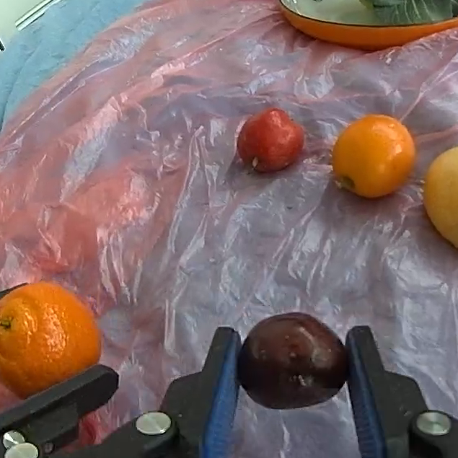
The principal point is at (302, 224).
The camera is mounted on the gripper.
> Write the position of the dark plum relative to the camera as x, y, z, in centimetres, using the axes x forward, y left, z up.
[10.5, -0.1, -3.4]
